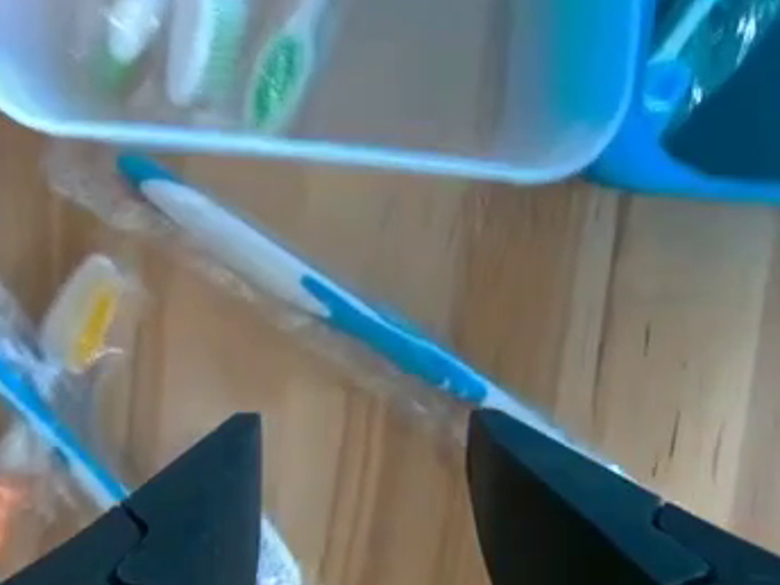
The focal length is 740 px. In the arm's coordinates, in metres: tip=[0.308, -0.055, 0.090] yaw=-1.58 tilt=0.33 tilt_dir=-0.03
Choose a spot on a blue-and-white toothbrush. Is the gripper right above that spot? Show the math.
Blue-and-white toothbrush: at (304, 295)
Where the gripper would land: (343, 367)
Gap right in the picture ≈ -0.011 m
Gap up in the picture ≈ 0.020 m
Picture right, in the arm's axes = (cos(yaw), sin(yaw)) = (cos(-1.58), sin(-1.58)) = (-0.009, -1.000)
Picture up, in the arm's axes = (-sin(yaw), cos(yaw)) = (1.000, -0.009)
Move = gap right × picture right + gap up × picture up = -0.011 × (-0.009, -1.000) + 0.020 × (1.000, -0.009) = (0.020, 0.011) m
Goal = tip + move = (0.308, -0.055) + (0.020, 0.011) = (0.328, -0.044) m
Distance to move = √(0.020² + 0.011²) = 0.023 m
Lined up (within 0.02 m)? 0.023 ≥ 0.02, so no
